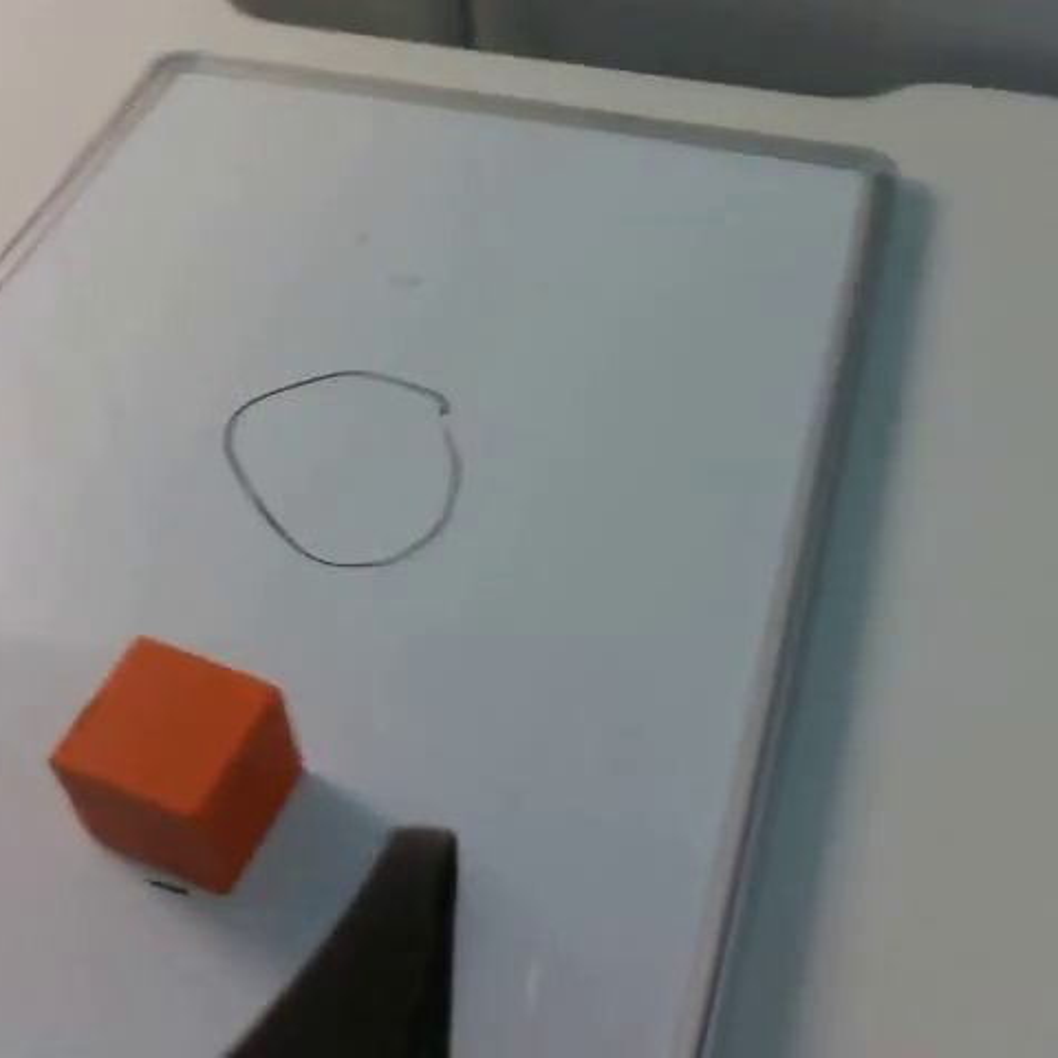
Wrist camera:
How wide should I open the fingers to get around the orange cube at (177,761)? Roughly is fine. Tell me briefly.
For the orange cube at (177,761), the width is 7 centimeters.
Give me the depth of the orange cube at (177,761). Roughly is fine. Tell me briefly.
From the viewpoint of this photo, the orange cube at (177,761) is 39 centimeters away.
